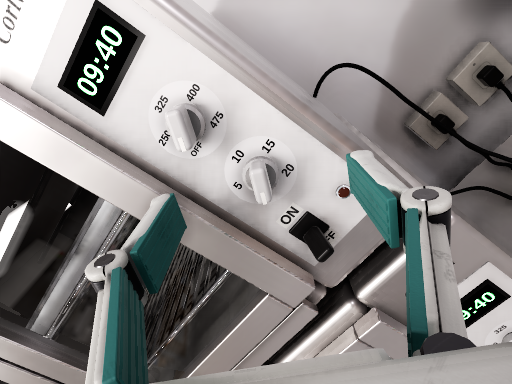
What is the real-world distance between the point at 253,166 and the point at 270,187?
18 mm

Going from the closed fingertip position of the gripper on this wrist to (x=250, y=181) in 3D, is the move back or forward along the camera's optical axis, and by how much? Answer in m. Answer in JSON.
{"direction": "forward", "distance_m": 0.032}

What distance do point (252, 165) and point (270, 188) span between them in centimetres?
1.8

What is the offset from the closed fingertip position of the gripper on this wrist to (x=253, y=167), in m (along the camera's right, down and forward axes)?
(-0.005, -0.020, 0.014)

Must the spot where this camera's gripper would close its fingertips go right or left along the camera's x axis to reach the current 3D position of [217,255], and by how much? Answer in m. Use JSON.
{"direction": "left", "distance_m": 0.031}

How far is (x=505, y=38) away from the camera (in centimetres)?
59.4

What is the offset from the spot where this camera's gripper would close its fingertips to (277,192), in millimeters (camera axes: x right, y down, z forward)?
(11, -5, 45)

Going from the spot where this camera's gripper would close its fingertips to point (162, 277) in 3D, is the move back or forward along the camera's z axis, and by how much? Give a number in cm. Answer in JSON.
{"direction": "back", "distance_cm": 2.4}

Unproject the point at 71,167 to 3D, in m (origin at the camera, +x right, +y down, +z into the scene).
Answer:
(-0.113, -0.015, 0.193)

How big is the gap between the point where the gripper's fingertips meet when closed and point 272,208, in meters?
0.052

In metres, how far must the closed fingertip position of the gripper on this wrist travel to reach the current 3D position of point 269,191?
0.019

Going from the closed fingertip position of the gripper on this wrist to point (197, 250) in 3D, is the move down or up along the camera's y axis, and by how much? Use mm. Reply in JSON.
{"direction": "down", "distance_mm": 35}

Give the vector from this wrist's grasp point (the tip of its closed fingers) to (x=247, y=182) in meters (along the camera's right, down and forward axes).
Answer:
(-0.009, -0.012, 0.032)

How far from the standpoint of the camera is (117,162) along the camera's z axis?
19.8 centimetres

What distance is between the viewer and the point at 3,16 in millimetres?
175

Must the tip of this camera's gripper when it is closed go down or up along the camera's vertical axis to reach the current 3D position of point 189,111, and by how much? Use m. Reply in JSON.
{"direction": "up", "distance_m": 0.053}

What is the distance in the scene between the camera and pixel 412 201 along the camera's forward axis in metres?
0.114

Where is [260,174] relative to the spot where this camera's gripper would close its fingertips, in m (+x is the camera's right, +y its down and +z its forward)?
(-0.001, -0.016, 0.011)

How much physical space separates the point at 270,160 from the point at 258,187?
0.94 inches

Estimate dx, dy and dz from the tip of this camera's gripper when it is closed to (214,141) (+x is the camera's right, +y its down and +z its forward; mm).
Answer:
(-30, -38, 30)
